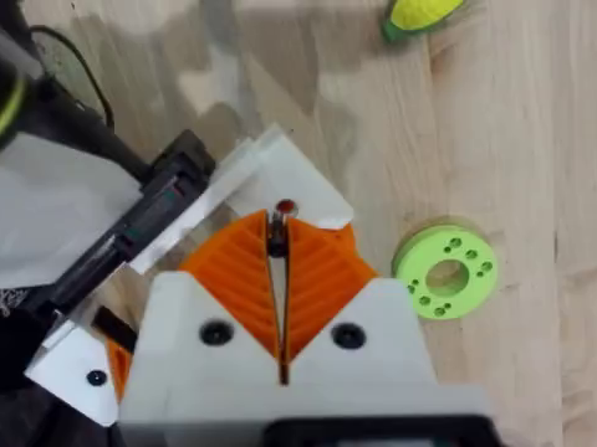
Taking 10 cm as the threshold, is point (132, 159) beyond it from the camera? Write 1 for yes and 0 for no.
1
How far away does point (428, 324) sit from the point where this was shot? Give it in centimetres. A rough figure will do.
Around 45 cm.
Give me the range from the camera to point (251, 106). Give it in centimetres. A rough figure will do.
Roughly 36 cm.
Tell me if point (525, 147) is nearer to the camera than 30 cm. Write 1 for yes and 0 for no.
0
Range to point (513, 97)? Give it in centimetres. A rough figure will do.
The depth is 38 cm.
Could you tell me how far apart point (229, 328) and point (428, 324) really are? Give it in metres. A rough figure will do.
Roughly 0.37 m in a straight line.
